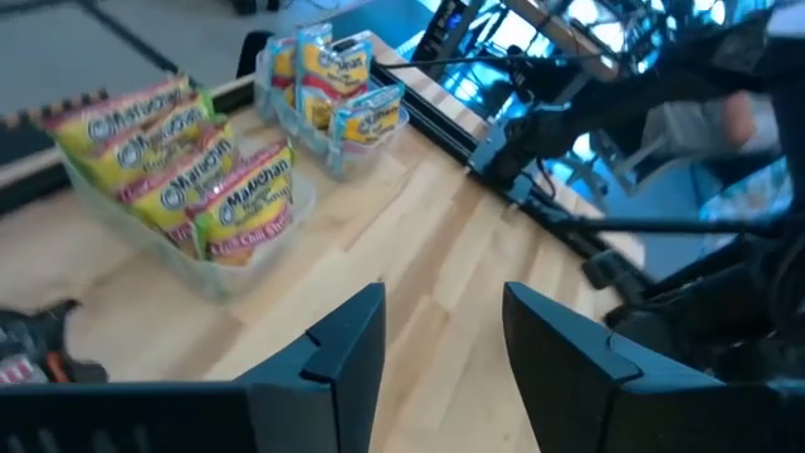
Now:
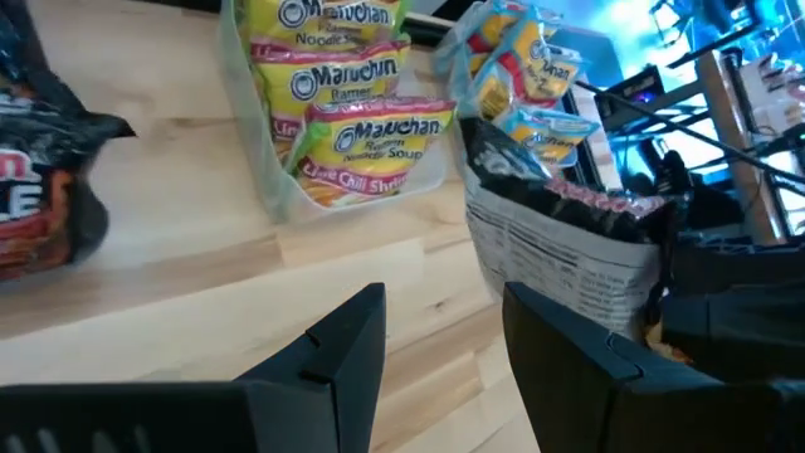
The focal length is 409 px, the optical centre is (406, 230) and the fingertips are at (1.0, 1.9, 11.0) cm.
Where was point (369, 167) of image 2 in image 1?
[257, 220]
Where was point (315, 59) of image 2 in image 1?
[168, 175]
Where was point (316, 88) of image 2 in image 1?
[182, 194]
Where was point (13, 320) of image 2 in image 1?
out of view
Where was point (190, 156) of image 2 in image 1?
[126, 298]
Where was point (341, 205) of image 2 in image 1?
[258, 257]
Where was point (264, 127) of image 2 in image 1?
[165, 243]
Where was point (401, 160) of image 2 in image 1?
[277, 201]
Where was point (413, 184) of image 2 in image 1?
[298, 210]
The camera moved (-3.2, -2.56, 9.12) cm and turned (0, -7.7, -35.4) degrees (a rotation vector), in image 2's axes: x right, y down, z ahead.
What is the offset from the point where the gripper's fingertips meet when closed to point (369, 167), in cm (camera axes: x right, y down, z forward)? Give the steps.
In image 1: (257, 220)
Lens distortion: small
Corrected for the turn = (257, 220) rotated by (0, 7.7, 35.4) degrees = (345, 155)
Disparity in x = 345 - 369 = -24 px
Pixels from centre = 345 - 406 = -61 px
Depth = (focal length · move right - pixels from centre · move ahead) / disparity = (409 · (-3.2) - (-61) · 9.12) / (-24) = (-1308.8 - (-556.32)) / (-24) = -752.48 / (-24) = 31.4 cm
Right of the camera = (x - centre x) · depth / focal length = (369 - 406) · 31.4 / 409 = -2.8 cm
Down from the camera = (y - centre y) · depth / focal length = (167 - 230) · 31.4 / 409 = -4.8 cm
Offset = (right, down, depth) - fingertips = (-2.8, -4.8, 31.4) - (1.0, 1.9, 11.0) = (-3.8, -6.7, 20.4) cm
Would closing now pinch that exact spot? no
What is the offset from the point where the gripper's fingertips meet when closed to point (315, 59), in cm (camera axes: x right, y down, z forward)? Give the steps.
In image 1: (168, 175)
Lens distortion: small, but there's too little parallax to triangulate reliably
Depth by eye ≈ 27.9 cm
Right of the camera = (x - centre x) · depth / focal length = (315 - 406) · 27.9 / 409 = -6.2 cm
Down from the camera = (y - centre y) · depth / focal length = (59 - 230) · 27.9 / 409 = -11.7 cm
Offset = (right, down, depth) - fingertips = (-6.2, -11.7, 27.9) - (1.0, 1.9, 11.0) = (-7.2, -13.6, 16.9) cm
Would closing now pinch that exact spot? no
